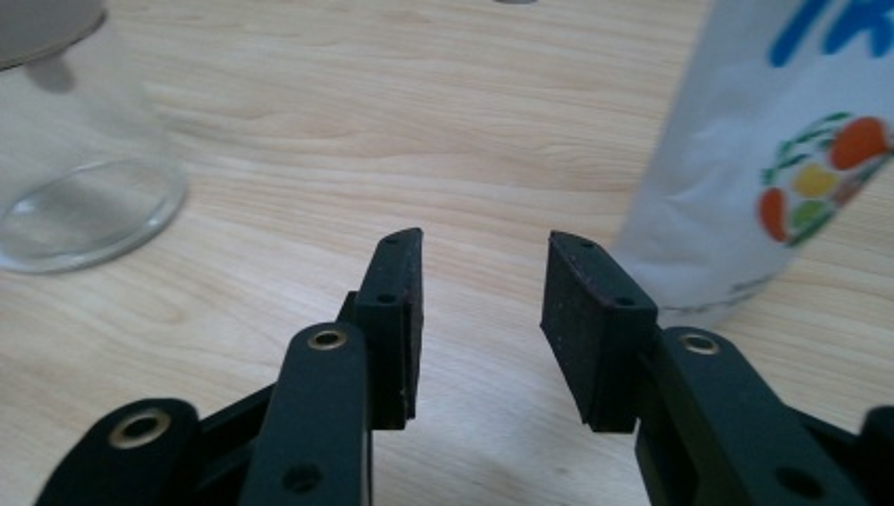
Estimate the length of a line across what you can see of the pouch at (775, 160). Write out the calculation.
Actual span ≈ 5.1 cm
Edges: (668, 116), (857, 195)
Span in pixels = √((857 − 668)² + (195 − 116)²) = 205 px
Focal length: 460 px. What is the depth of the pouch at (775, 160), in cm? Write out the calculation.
Distance from the camera = focal length × actual span / span in pixels = 460 × 5.1 / 205 = 11.4 cm
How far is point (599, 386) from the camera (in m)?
0.08
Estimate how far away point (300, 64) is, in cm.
29.5
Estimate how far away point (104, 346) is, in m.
0.15
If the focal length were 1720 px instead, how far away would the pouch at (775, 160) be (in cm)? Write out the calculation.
Distance from the camera = focal length × actual span / span in pixels = 1720 × 5.1 / 205 = 42.8 cm
